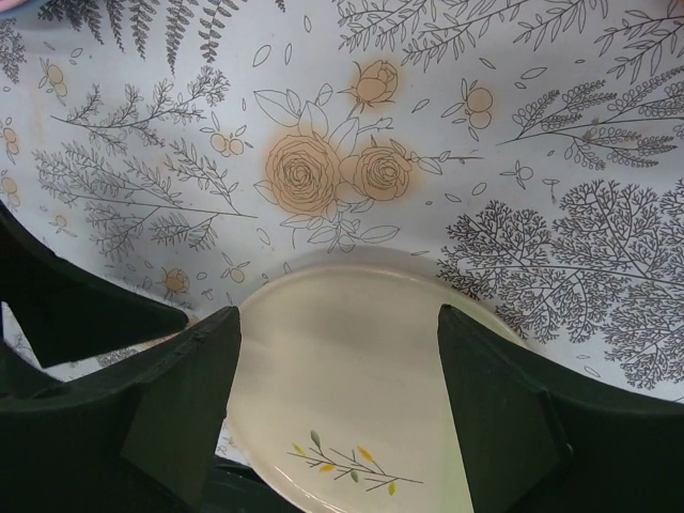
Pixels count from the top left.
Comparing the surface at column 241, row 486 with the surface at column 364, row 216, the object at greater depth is the surface at column 241, row 486.
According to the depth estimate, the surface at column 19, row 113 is 25 centimeters from the camera.
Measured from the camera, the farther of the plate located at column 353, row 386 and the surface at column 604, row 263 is the plate located at column 353, row 386.
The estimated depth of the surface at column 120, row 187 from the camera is 25 centimeters.
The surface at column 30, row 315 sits 20 centimeters from the camera.
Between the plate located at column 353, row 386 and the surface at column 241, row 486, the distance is 16 centimeters.
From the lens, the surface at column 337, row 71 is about 18 centimeters away.
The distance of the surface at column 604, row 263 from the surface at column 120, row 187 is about 26 centimeters.
